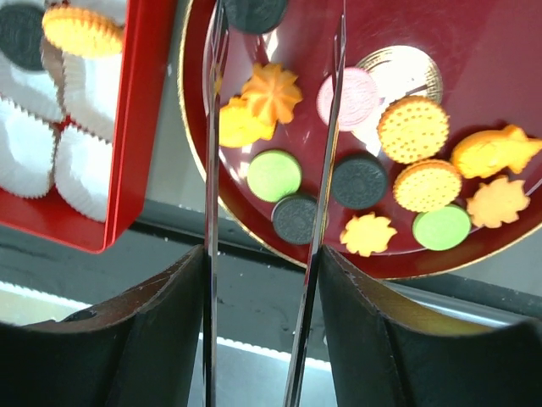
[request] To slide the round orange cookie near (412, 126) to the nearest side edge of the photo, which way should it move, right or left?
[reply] right
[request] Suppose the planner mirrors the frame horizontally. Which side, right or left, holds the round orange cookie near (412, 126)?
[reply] left
